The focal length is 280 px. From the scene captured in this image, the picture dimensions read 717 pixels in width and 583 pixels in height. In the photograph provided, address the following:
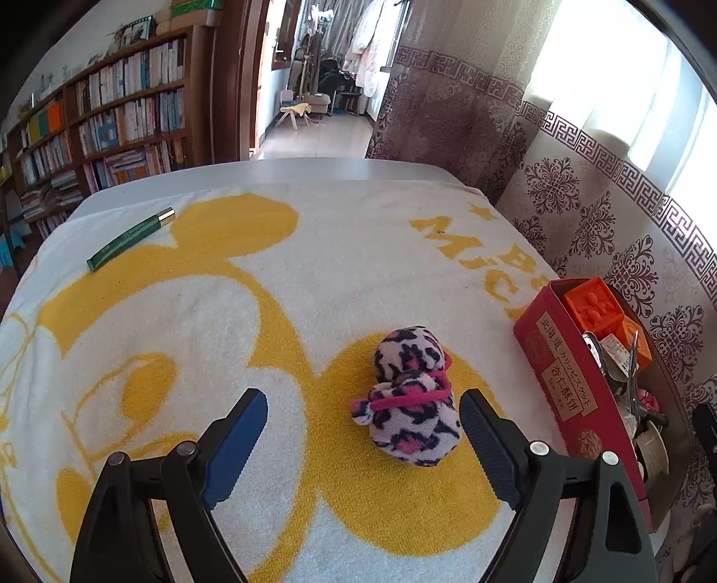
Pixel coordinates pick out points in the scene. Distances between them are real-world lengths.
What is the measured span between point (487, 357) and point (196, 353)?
223 mm

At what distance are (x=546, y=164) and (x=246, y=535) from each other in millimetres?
654

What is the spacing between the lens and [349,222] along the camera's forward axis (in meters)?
0.301

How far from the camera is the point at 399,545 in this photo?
11.2 cm

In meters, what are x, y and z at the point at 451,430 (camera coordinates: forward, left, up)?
(0.130, -0.046, -0.059)

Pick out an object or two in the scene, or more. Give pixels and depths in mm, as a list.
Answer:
- green pen [130,239]: 218 mm
- red box [559,358]: 178 mm
- yellow-and-white towel [223,340]: 180 mm

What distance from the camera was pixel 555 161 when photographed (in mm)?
371

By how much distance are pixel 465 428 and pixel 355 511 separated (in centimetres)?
7.8

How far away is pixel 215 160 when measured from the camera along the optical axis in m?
1.130

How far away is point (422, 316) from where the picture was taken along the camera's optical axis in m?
0.225

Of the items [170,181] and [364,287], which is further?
[170,181]

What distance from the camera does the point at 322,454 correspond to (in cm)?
14.3

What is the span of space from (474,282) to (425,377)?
0.531ft

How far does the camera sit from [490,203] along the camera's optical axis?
569 millimetres

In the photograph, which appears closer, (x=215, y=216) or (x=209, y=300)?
(x=209, y=300)

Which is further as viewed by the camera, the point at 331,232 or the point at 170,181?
the point at 170,181

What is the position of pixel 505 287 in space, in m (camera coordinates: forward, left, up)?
(0.273, -0.156, 0.031)

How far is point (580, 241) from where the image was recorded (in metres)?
0.367
